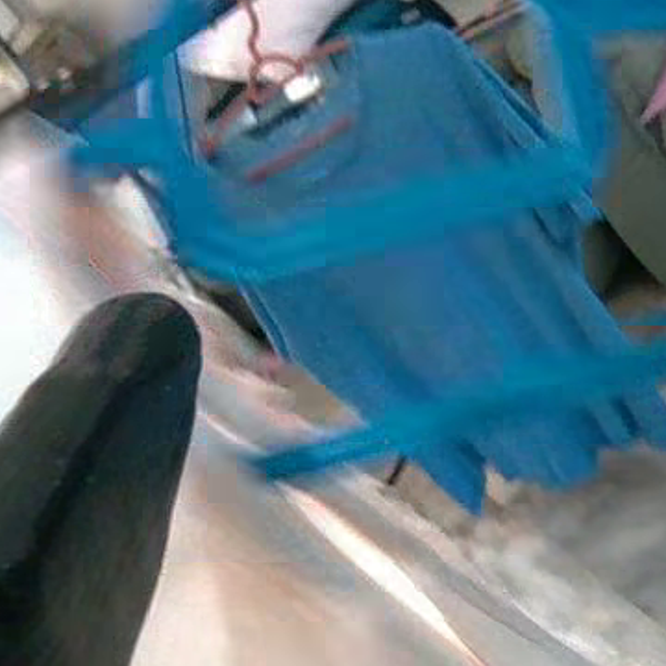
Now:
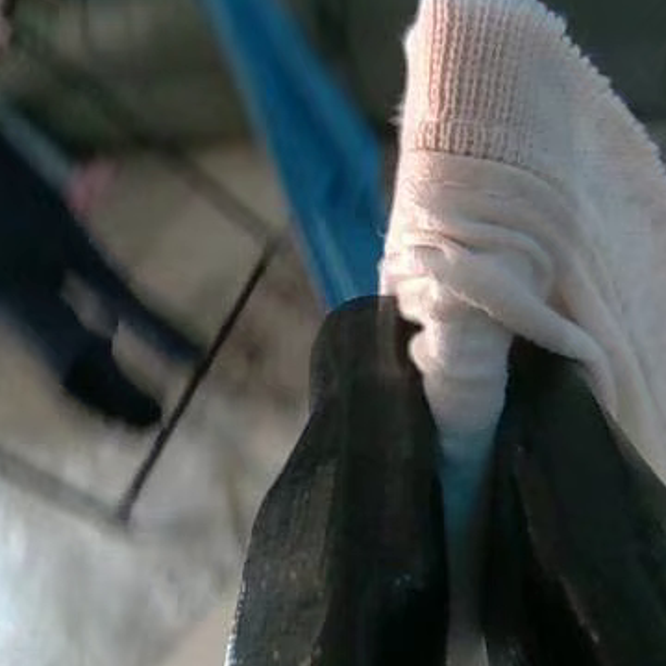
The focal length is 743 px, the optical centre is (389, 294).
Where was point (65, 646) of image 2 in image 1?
out of view
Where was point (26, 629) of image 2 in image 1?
out of view
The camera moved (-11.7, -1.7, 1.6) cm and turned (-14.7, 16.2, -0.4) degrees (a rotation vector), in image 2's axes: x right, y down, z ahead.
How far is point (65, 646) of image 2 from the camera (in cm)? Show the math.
In image 1: out of view, so can't triangulate
Estimated depth ≈ 104.0 cm
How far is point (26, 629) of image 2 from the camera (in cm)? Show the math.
In image 1: out of view, so can't triangulate
Estimated depth ≈ 108.3 cm
